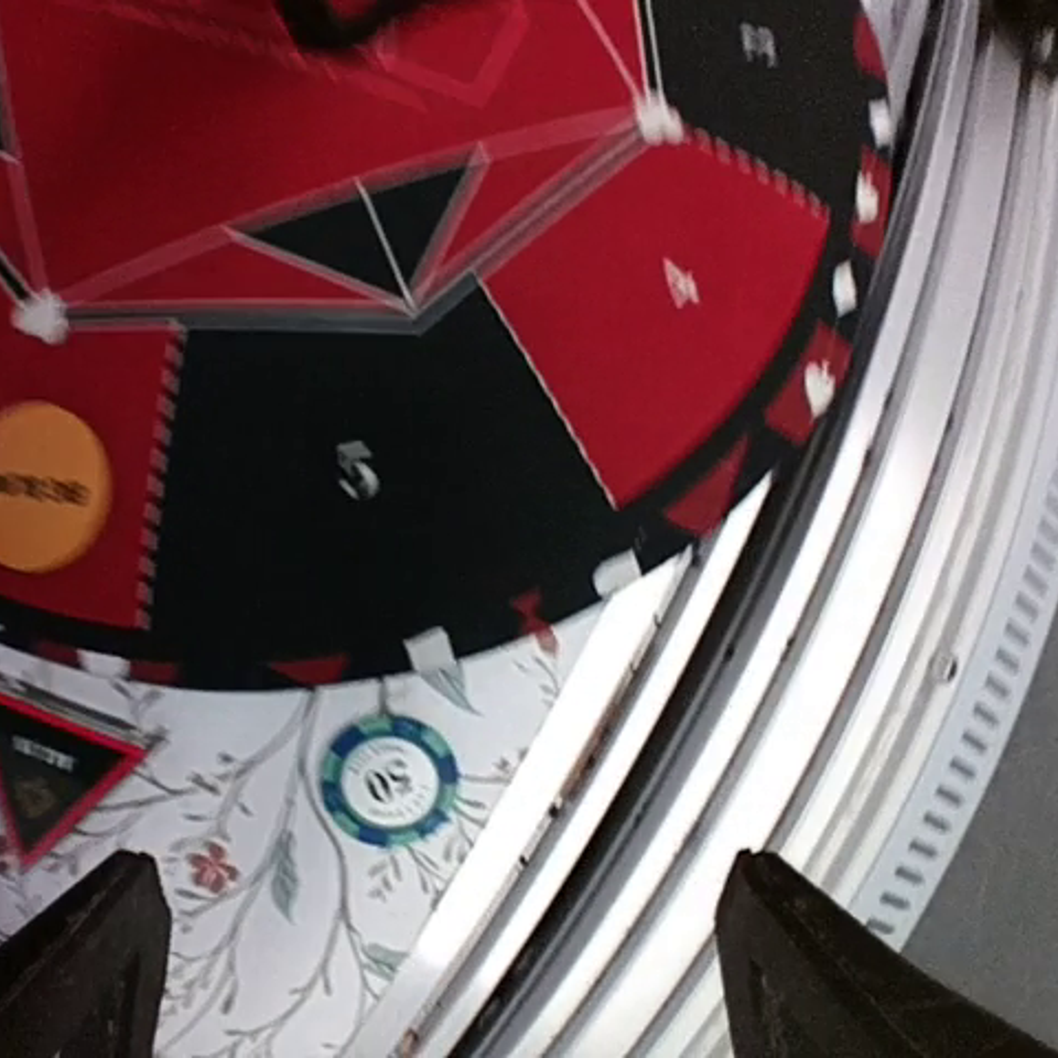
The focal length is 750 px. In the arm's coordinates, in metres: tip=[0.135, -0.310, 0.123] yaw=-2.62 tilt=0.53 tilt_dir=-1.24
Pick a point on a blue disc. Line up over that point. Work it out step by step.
Blue disc: pixel (391, 772)
Spot straight below the gripper: (402, 733)
Gap right in the image ≈ -0.003 m
Gap up in the image ≈ -0.012 m
Image right, in the arm's axes = (cos(yaw), sin(yaw)) = (cos(-2.62), sin(-2.62)) = (-0.867, -0.498)
Image up, in the arm's axes = (-sin(yaw), cos(yaw)) = (0.498, -0.867)
Move = gap right * image right + gap up * image up = -0.003 * (-0.867, -0.498) + (-0.012) * (0.498, -0.867) = (-0.003, 0.012) m
Goal = tip + move = (0.135, -0.310) + (-0.003, 0.012) = (0.132, -0.298) m
Length of the move = sqrt((-0.003)^2 + 0.012^2) = 0.012 m
Already lined up (within 0.02 m)? 0.012 < 0.02, so yes
